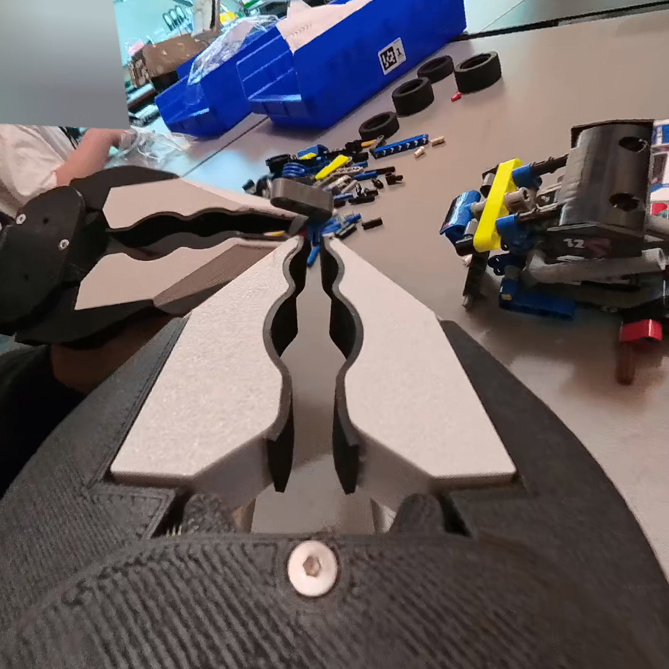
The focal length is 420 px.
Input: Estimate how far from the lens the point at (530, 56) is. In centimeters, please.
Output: 40.5 centimeters
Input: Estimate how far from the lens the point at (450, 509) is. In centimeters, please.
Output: 6.5 centimeters
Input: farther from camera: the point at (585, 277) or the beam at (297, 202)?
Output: the point at (585, 277)
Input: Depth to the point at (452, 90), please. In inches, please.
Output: 17.0 inches
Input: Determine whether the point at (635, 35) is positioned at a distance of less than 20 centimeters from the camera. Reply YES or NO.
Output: NO
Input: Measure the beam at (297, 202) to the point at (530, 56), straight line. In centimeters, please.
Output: 41.8 centimeters
